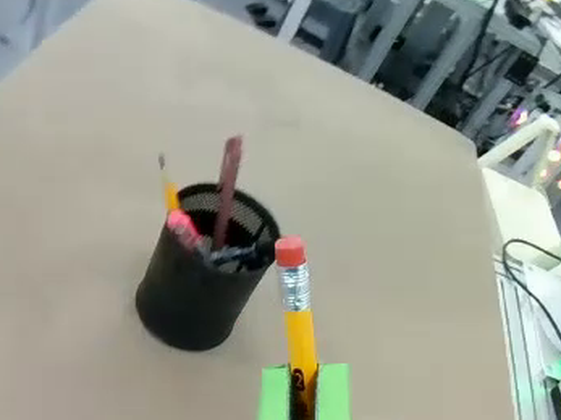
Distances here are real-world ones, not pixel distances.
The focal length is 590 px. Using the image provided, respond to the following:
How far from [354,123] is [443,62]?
1772 millimetres

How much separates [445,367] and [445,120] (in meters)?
2.24

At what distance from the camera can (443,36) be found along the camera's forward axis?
2.61 metres

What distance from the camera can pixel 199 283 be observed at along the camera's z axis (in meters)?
0.38

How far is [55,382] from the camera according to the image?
37.4 cm

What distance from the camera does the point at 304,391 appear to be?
14.1cm

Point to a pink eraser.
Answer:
(293, 252)

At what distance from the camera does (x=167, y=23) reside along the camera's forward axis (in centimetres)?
76.1

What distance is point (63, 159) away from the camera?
51.8cm

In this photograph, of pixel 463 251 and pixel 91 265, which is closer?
pixel 91 265

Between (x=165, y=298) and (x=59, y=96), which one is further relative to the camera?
(x=59, y=96)

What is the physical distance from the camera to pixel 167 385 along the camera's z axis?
40.9 cm

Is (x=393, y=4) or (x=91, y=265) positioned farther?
(x=393, y=4)

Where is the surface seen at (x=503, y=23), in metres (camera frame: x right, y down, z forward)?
(0.894, -0.767, 2.180)

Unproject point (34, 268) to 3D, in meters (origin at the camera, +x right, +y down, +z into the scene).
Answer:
(-0.192, 0.044, 0.429)

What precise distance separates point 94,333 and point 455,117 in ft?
8.17

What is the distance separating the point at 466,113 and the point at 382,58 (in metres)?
0.56

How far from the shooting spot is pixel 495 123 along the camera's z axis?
2.74 metres
